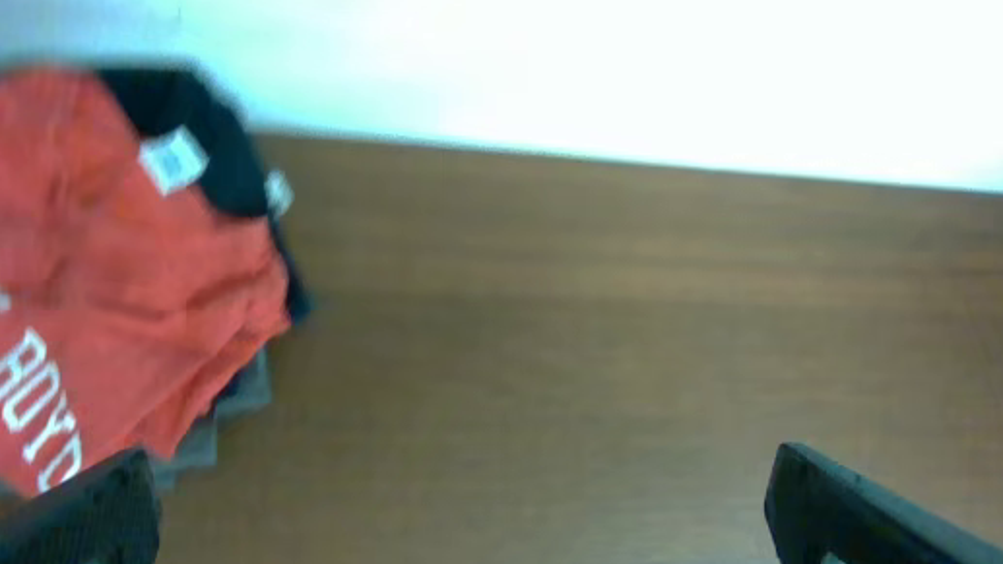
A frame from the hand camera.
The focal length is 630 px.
From the image, the width of the tag at (169, 156) is estimated at 0.041 m.
For the fabric at (63, 311) versus the tag at (169, 156), the deeper object is the tag.
